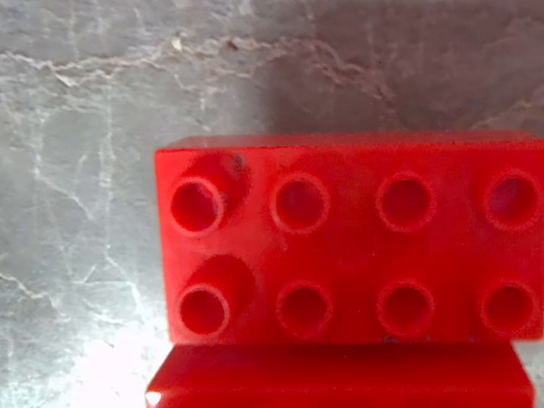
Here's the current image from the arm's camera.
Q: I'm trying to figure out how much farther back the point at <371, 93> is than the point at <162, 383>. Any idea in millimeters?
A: 25 millimetres
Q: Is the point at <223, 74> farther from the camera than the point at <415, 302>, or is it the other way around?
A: the point at <223, 74>
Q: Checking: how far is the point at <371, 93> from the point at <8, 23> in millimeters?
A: 83 millimetres
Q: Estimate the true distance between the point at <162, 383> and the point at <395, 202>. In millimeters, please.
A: 47 millimetres
